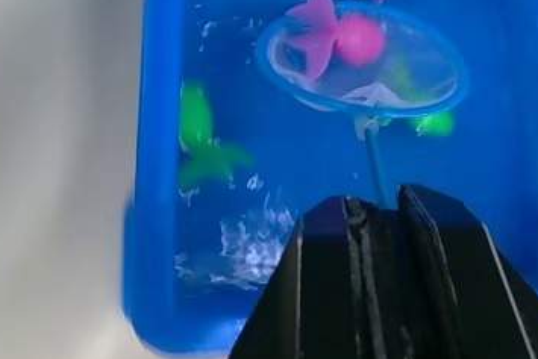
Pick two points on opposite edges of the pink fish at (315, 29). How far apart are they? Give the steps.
Physical size ≈ 3.4 cm
Edges: (290, 10), (359, 64)
Apparent size = √((359 - 290)² + (64 - 10)²) = 88 px
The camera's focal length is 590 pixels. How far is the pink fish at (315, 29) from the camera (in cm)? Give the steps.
Depth = focal length × physical size / apparent size = 590 × 3.4 / 88 = 22.8 cm
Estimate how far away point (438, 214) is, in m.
0.076
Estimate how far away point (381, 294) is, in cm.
6.6
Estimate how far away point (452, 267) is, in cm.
6.7
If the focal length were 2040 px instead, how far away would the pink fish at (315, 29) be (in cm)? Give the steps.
Depth = focal length × physical size / apparent size = 2040 × 3.4 / 88 = 78.8 cm
